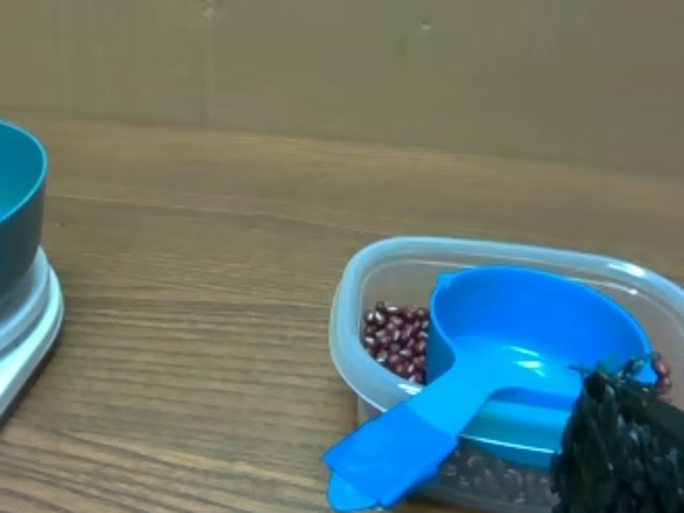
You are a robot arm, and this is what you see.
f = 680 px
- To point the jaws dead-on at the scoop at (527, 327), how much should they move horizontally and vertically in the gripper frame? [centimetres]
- right: 13.2 cm, then down: 13.3 cm
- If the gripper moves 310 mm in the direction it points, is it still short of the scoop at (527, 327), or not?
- no
